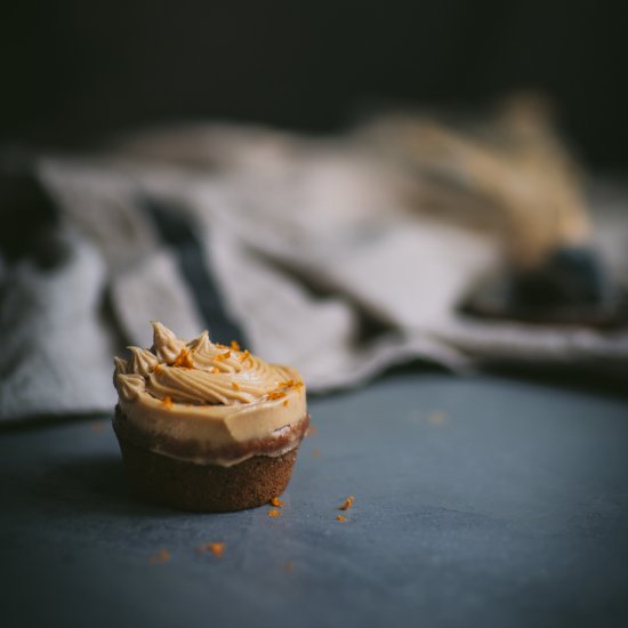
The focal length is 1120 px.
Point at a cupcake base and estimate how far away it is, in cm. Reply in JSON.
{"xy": [206, 480], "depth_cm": 39.5}
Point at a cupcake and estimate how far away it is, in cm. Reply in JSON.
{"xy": [207, 423], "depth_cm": 38.8}
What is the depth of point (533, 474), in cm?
45.2
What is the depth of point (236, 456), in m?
0.39
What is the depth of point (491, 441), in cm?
49.5
